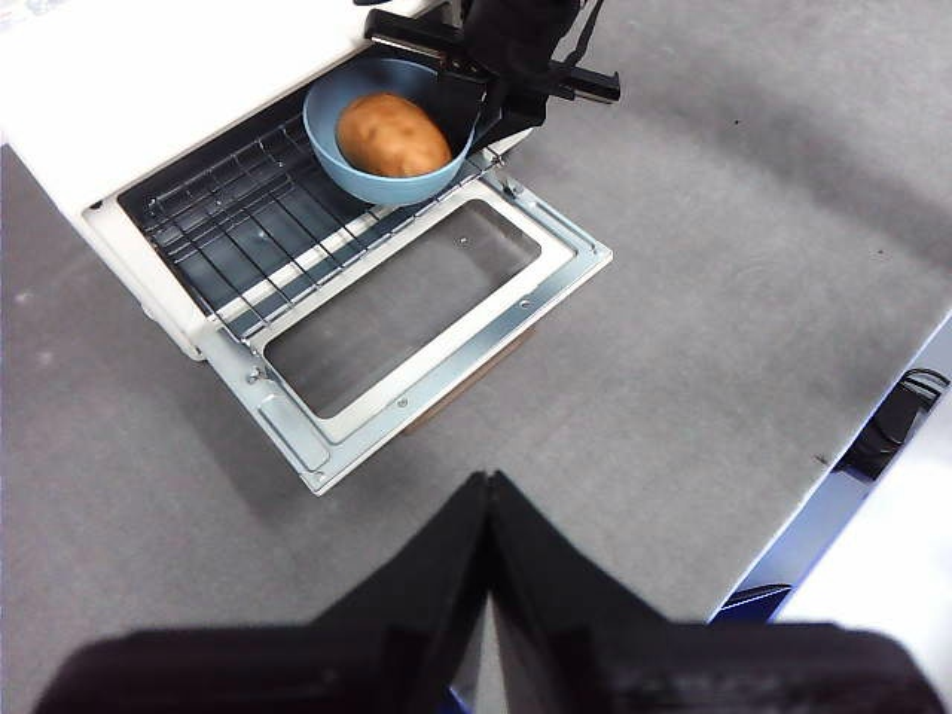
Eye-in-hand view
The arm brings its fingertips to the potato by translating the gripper 7 cm to the left, 5 cm up and 39 cm forward.
